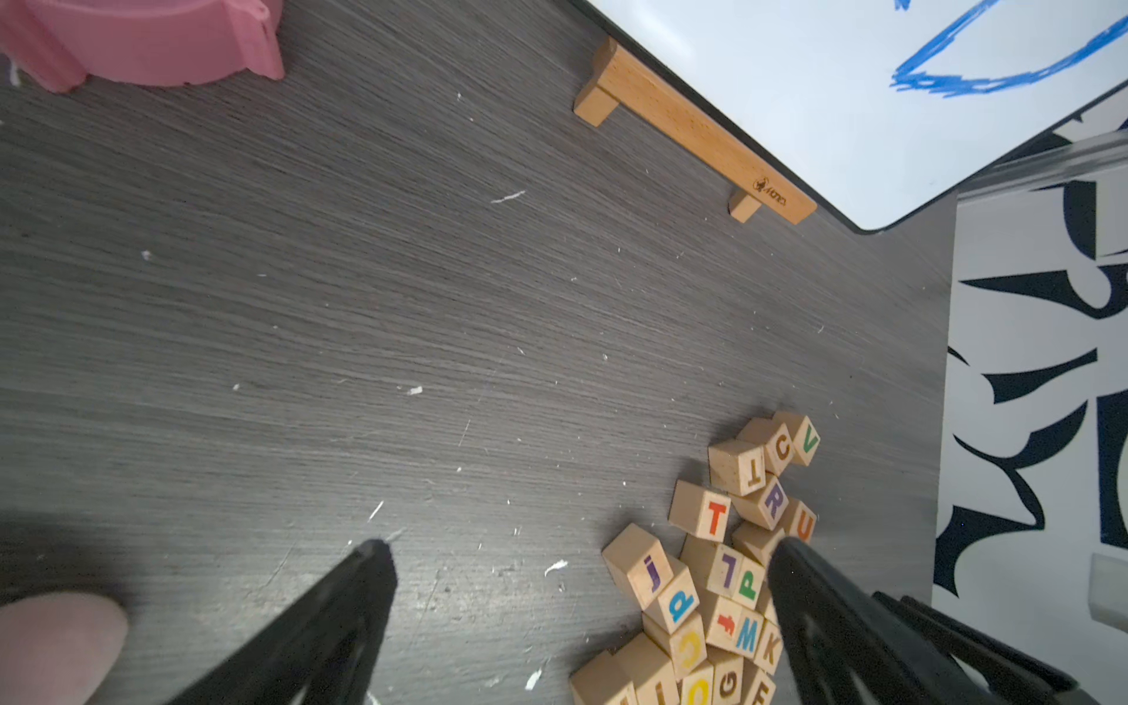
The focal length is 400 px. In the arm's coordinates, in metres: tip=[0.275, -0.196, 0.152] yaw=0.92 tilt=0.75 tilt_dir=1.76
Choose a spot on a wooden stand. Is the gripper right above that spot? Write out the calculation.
Wooden stand: at (624, 81)
Where the gripper would land: (436, 458)
Gap right in the picture ~ 0.083 m
Gap up in the picture ~ 0.191 m
Picture right, in the arm's axes = (cos(yaw), sin(yaw)) = (cos(0.92), sin(0.92)) = (0.606, 0.796)
Picture up, in the arm's axes = (-sin(yaw), cos(yaw)) = (-0.796, 0.606)
Move = gap right * picture right + gap up * picture up = 0.083 * (0.606, 0.796) + 0.191 * (-0.796, 0.606) = (-0.102, 0.182) m
Goal = tip + move = (0.275, -0.196) + (-0.102, 0.182) = (0.173, -0.014) m
Length of the move = sqrt((-0.102)**2 + 0.182**2) = 0.209 m
Lined up (within 0.02 m)? 0.209 >= 0.02, so no
